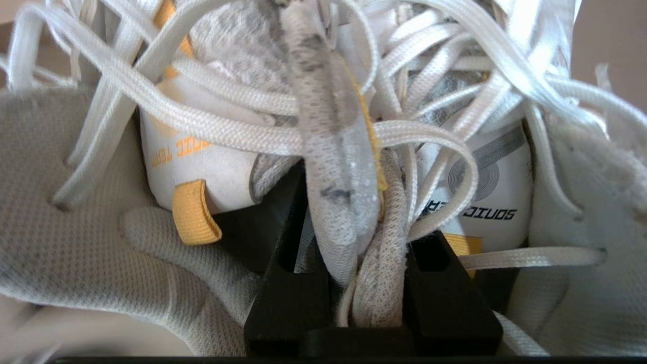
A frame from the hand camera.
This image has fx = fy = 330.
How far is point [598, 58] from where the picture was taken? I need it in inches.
Depth: 12.7 in.
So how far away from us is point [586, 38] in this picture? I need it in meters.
Its depth is about 0.315 m.
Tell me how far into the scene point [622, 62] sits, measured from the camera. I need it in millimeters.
Its depth is about 324 mm.
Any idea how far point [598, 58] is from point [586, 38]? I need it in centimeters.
About 2.6 cm, straight-line.
